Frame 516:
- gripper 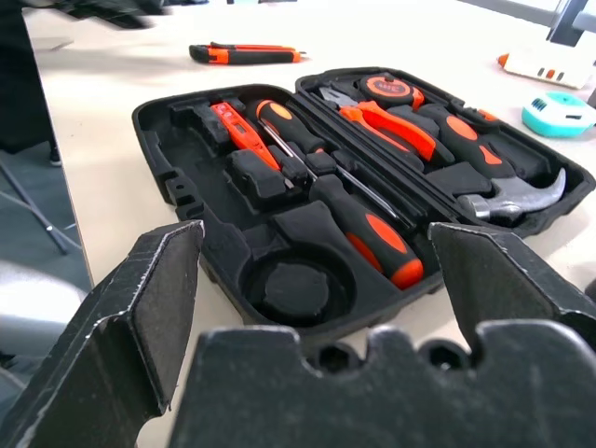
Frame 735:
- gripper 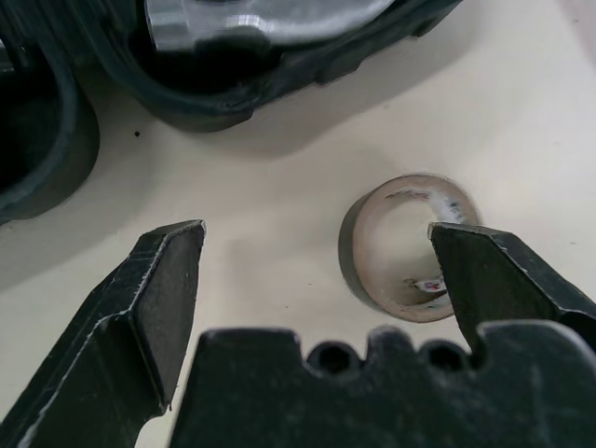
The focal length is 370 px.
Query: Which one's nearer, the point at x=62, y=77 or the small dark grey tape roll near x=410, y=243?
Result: point at x=62, y=77
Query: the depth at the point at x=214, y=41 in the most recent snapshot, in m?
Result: 0.111
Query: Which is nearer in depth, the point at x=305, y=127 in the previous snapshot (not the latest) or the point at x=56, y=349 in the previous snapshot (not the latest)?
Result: point at x=56, y=349 in the previous snapshot (not the latest)
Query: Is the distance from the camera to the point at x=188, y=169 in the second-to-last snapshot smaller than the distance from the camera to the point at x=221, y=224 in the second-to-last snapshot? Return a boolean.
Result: false
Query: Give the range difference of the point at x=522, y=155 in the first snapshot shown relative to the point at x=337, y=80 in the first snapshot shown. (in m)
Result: -0.087
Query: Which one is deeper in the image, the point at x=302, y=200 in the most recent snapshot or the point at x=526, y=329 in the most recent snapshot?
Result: point at x=302, y=200 in the most recent snapshot
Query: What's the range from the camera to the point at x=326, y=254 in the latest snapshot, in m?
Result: 0.131
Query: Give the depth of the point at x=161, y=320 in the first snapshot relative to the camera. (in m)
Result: 0.068
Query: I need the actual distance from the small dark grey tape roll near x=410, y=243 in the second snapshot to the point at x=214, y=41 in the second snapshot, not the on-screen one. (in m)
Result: 0.092
